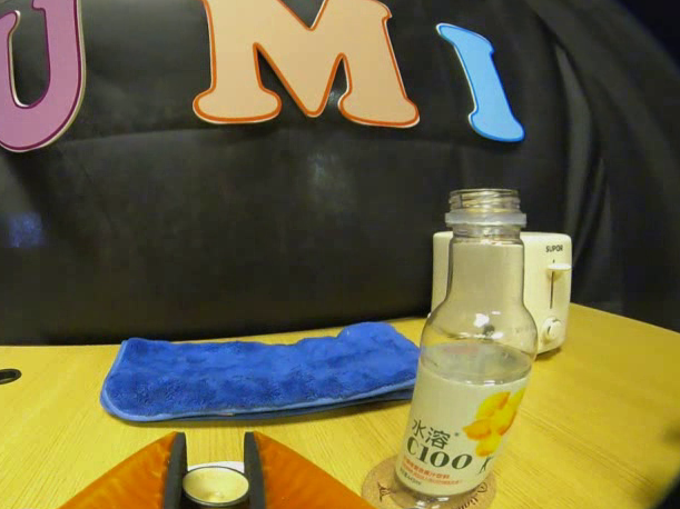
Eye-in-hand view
**Which object lies further away from the lens, the round coaster located at (430,499) or the folded blue cloth located at (263,380)?
(A) the folded blue cloth
(B) the round coaster**
(A)

**Does point (333,127) sit beyond the 60 cm mark from the camera?
(A) Yes
(B) No**
(B)

**Using depth, how far is the round coaster located at (430,499) from point (333,127)?
(A) 34.7 cm
(B) 49.3 cm**
(B)

